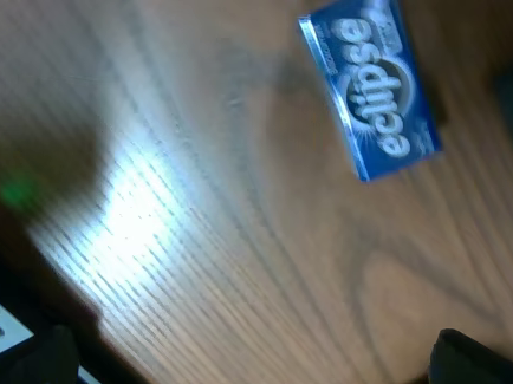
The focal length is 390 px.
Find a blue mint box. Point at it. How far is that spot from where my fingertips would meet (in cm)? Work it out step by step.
Where the fingertips would meet: at (246, 349), depth ~ 9.5 cm
Blue mint box: at (354, 31), depth ~ 15.2 cm
Forward = object depth - fingertip depth = 15.2 - 9.5 = 5.7 cm
Right of the fingertips ~ 4.2 cm
Down from the fingertips ~ -10.6 cm
Total distance = sqrt(forward**2 + right**2 + down**2) = sqrt(5.7**2 + 4.2**2 + (-10.6)**2) = 12.7 cm
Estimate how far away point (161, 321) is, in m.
0.233
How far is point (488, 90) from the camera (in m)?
0.179
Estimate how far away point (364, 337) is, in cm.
23.1
